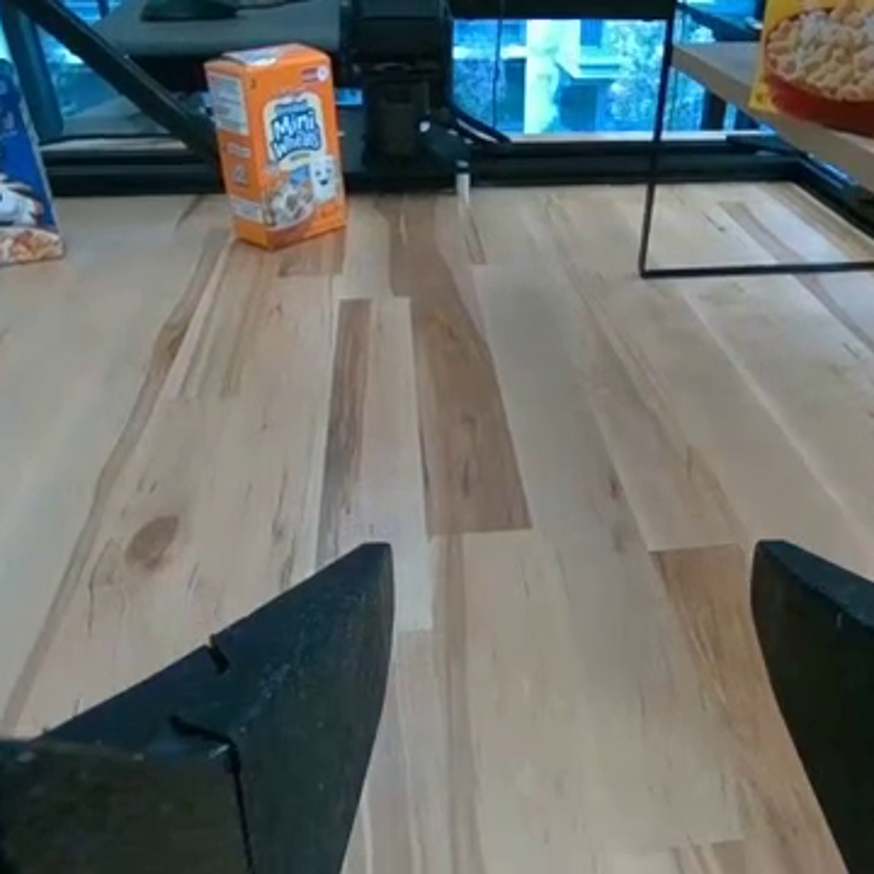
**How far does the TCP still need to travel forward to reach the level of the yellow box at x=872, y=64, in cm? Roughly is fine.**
Around 22 centimeters to go.

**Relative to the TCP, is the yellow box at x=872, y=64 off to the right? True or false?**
True

